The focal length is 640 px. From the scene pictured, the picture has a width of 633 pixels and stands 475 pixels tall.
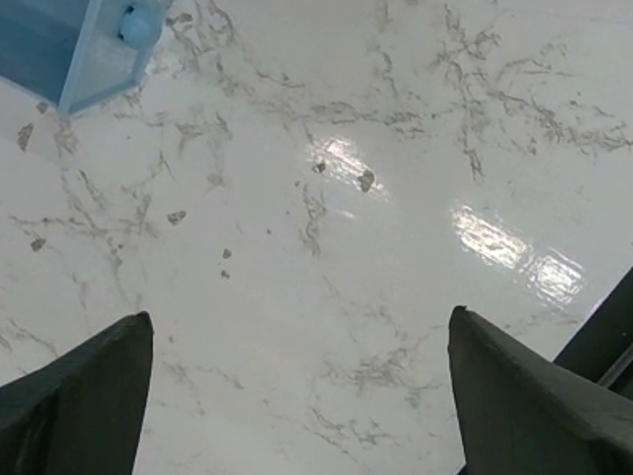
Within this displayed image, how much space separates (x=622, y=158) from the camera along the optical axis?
0.31 meters

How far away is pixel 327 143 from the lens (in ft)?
1.06

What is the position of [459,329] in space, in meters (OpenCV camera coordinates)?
(0.031, 0.020, 0.139)

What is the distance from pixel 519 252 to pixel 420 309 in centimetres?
6.0

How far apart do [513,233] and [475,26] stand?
0.341ft

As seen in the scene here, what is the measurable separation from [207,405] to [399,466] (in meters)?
0.12

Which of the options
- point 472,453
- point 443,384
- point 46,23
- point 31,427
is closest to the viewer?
point 31,427

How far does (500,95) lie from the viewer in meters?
0.31

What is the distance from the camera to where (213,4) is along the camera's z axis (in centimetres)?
30.7

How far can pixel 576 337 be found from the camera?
0.34 metres

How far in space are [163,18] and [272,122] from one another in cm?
7.2

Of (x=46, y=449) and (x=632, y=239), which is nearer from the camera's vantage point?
(x=46, y=449)

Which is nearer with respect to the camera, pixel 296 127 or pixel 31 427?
pixel 31 427

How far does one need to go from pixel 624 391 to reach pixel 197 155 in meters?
0.26

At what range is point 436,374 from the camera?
1.181 feet

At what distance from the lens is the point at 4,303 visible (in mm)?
376

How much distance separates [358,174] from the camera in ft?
1.07

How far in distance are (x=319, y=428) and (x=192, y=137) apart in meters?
0.19

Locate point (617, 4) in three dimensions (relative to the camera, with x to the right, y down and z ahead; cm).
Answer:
(13.5, -10.5, 28.8)

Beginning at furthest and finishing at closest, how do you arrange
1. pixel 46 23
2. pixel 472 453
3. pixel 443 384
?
pixel 443 384
pixel 46 23
pixel 472 453

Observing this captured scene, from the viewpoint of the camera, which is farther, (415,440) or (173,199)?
(415,440)

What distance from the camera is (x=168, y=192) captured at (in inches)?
13.43

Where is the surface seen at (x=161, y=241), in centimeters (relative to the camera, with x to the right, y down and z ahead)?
(-8.5, 0.2, 35.1)
